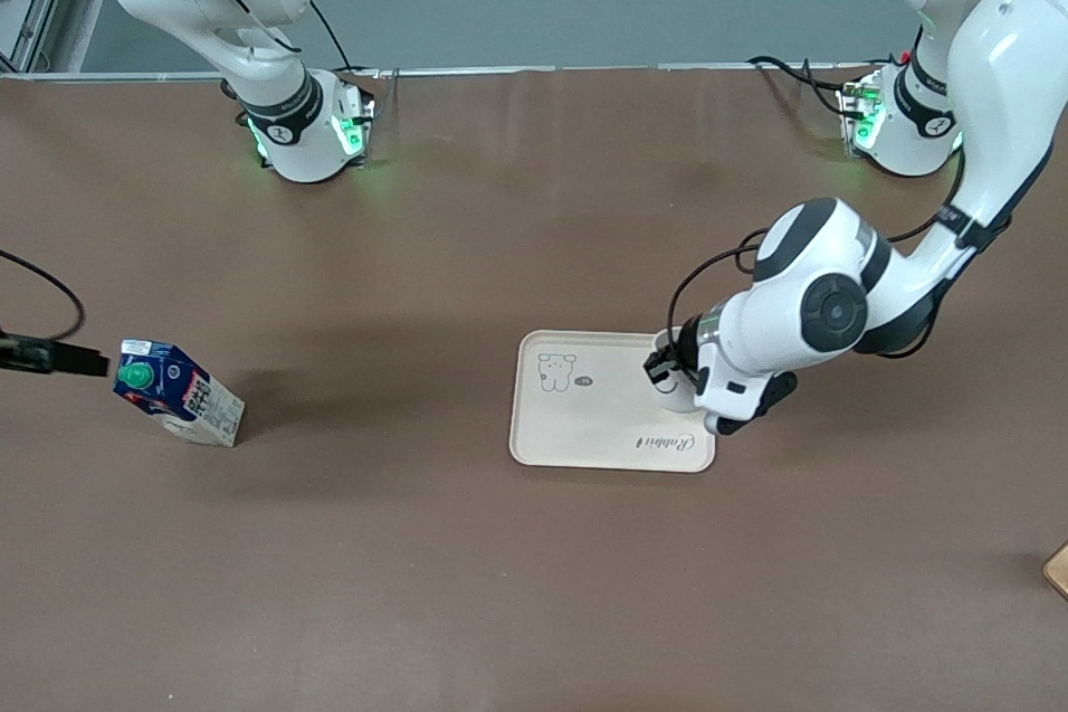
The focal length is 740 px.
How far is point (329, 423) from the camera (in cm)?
113.2
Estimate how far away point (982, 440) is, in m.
1.097
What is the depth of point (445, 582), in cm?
104.4
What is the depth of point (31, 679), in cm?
100.6
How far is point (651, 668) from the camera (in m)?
0.993
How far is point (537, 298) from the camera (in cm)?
119.9
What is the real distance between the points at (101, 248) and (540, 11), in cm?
172.3
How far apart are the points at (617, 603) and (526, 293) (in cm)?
51.1
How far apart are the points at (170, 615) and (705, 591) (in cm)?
74.9
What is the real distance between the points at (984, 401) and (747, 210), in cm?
48.1
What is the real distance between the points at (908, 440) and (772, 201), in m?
0.460
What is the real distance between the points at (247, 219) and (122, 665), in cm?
72.0
